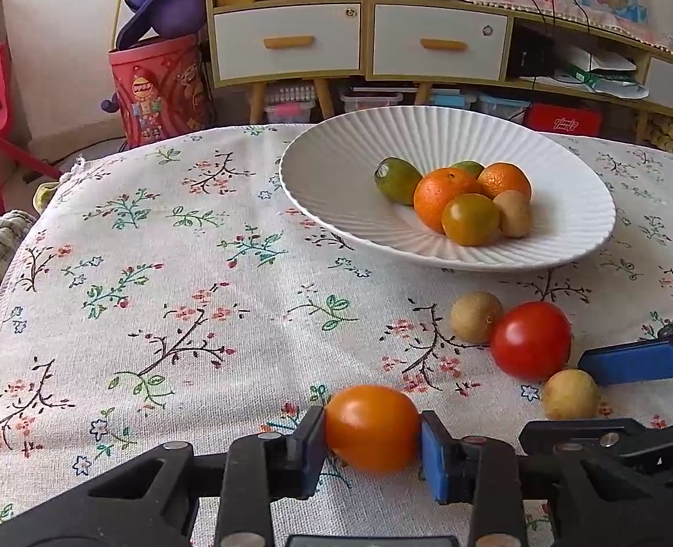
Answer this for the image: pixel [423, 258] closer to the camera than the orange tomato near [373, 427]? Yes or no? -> No
